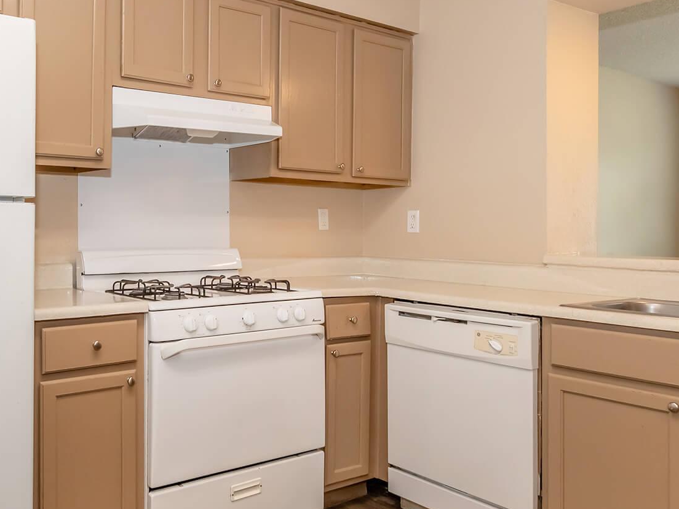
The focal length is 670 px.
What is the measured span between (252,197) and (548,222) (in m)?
1.32

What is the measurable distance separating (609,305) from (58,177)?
2129 mm

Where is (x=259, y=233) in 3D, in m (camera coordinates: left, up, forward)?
(0.41, 0.10, 3.32)

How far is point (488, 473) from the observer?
2657 millimetres

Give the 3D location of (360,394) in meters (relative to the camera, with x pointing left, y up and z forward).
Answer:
(-0.06, -0.60, 2.98)

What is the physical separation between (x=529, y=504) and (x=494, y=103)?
1.75 m

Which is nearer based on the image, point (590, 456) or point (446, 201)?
point (590, 456)

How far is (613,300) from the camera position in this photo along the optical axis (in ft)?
9.14

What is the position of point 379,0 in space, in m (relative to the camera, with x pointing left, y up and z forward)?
(-0.17, 1.26, 3.39)

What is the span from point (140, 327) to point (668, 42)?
14.9ft

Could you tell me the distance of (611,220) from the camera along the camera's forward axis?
6172 mm

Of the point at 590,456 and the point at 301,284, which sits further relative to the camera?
the point at 301,284

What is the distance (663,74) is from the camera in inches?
250

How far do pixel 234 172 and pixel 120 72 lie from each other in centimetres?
88

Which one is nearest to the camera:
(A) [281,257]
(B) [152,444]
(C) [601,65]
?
(B) [152,444]

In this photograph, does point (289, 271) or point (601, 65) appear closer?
point (289, 271)

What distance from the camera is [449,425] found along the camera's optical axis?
277 cm

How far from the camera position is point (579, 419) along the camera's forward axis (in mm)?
2451

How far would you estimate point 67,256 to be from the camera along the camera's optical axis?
8.49 feet

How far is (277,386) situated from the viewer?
8.36 feet

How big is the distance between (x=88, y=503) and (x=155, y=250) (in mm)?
1124

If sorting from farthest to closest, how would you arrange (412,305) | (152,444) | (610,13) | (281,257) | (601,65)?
1. (601,65)
2. (610,13)
3. (281,257)
4. (412,305)
5. (152,444)

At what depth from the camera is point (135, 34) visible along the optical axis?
244 centimetres
